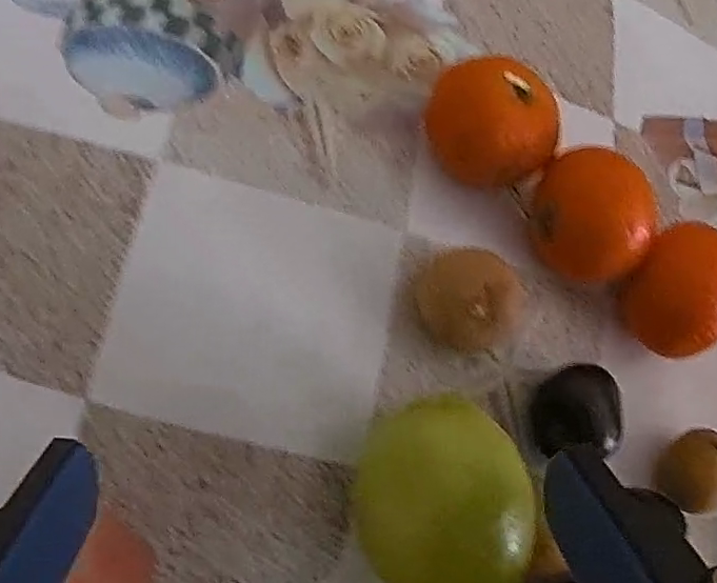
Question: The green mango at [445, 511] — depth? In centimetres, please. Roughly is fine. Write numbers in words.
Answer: twelve centimetres

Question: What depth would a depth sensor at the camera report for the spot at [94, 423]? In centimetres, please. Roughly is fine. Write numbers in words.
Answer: fourteen centimetres

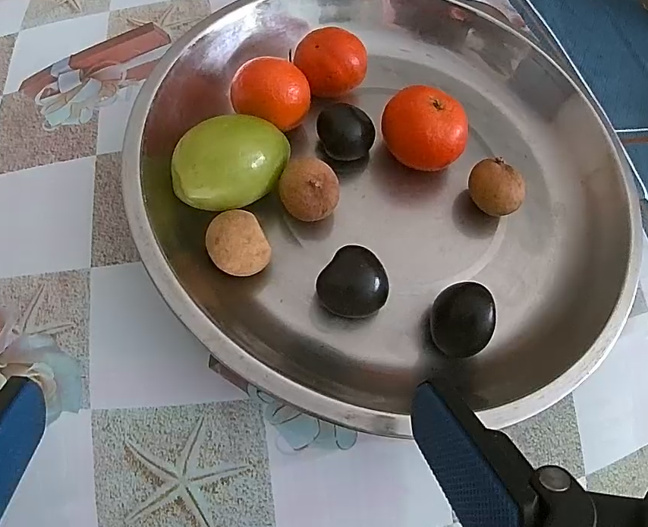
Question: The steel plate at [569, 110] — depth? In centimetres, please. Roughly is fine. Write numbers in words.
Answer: twenty-two centimetres

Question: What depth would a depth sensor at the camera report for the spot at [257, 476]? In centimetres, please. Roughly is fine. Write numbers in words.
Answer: sixteen centimetres

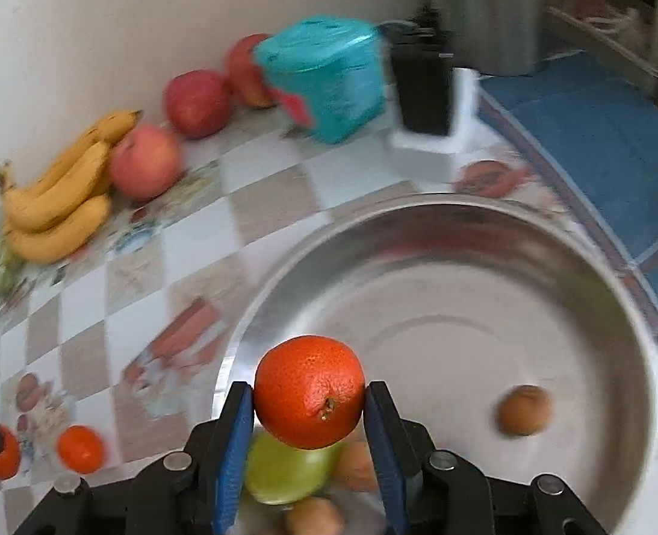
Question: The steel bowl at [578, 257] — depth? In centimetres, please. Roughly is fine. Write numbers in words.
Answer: sixteen centimetres

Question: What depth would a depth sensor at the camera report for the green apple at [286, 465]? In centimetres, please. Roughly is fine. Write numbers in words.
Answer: fifteen centimetres

